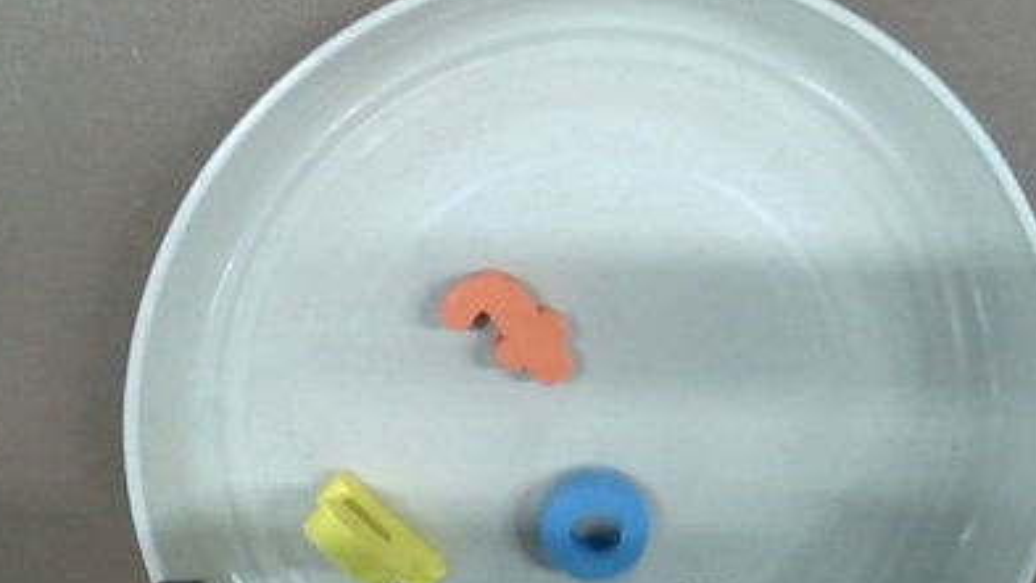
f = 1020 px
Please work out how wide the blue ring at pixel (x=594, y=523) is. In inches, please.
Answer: 1.0
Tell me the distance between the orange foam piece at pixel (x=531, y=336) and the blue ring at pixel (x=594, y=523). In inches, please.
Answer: 1.9
